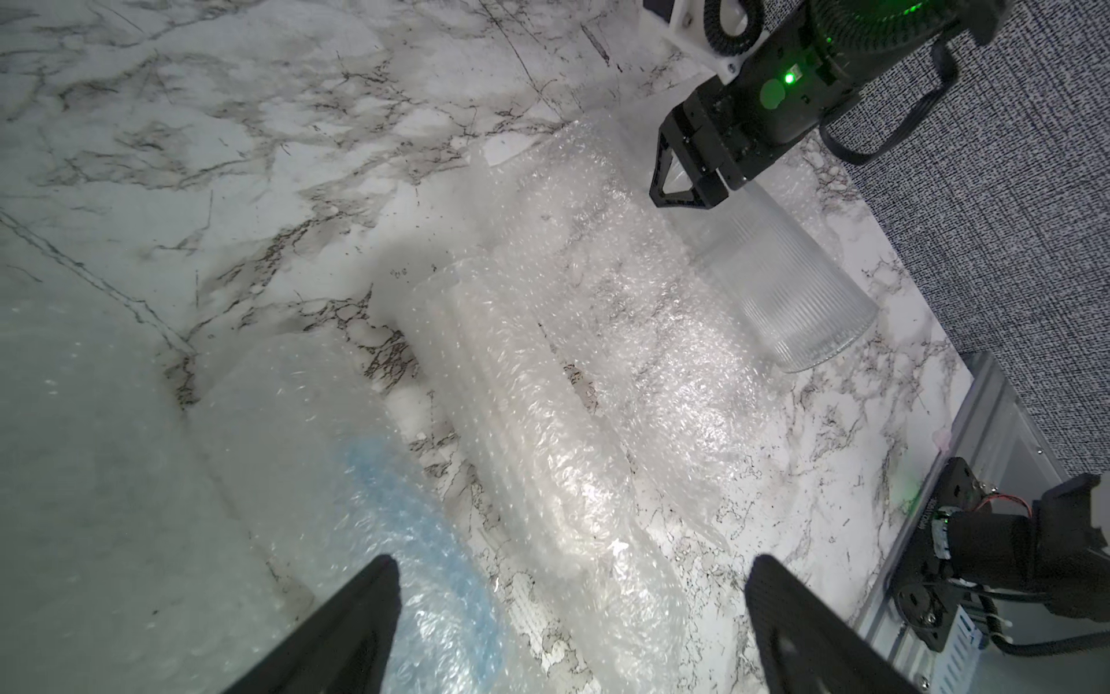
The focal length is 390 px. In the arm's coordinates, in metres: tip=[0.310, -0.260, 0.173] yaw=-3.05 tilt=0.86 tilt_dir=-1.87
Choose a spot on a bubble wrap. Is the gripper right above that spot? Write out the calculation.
Bubble wrap: pixel (318, 473)
Spot straight below the gripper: (462, 521)
Error right in the image: about -0.072 m
Error up in the image: about 0.024 m
Image right, in the arm's axes = (cos(yaw), sin(yaw)) = (cos(-3.05), sin(-3.05)) = (-0.996, -0.091)
Image up, in the arm's axes = (-sin(yaw), cos(yaw)) = (0.091, -0.996)
Move = error right * image right + error up * image up = -0.072 * (-0.996, -0.091) + 0.024 * (0.091, -0.996) = (0.074, -0.017) m
Goal = tip + move = (0.310, -0.260) + (0.074, -0.017) = (0.384, -0.277) m
Distance to move = sqrt(0.074^2 + (-0.017)^2) = 0.076 m
Lined up (within 0.02 m)? 0.076 >= 0.02, so no
